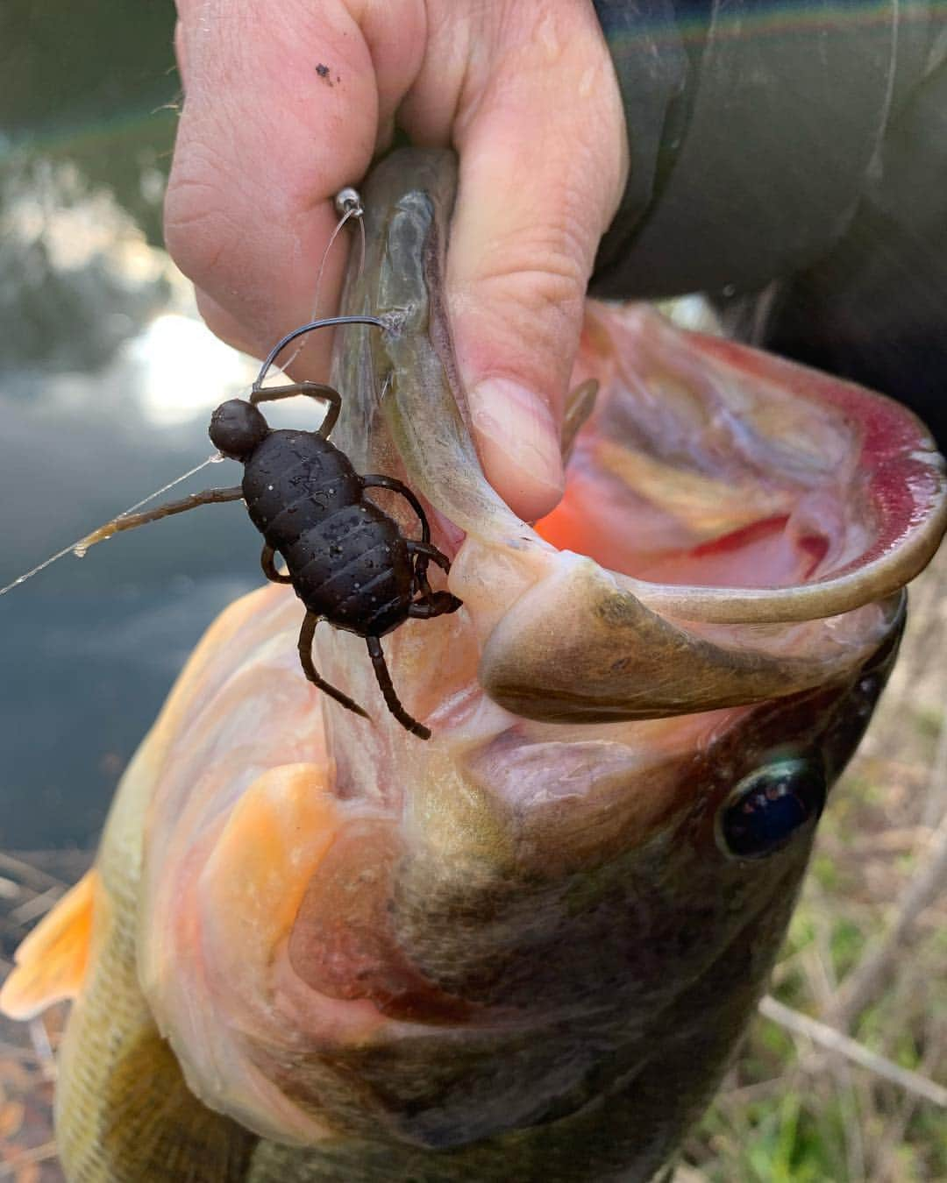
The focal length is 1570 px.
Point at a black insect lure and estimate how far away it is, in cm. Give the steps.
Position in the image: (323, 526)
Edges: (249, 401), (430, 735)
Size in pixels = √((430 − 249)² + (735 − 401)²) = 380 px
True size ≈ 5.6 cm
Distance = focal length × true size / size in pixels = 1570 × 5.6 / 380 = 23.1 cm
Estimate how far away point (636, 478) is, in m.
0.33
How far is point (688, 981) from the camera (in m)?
0.29
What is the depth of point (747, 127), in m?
0.33
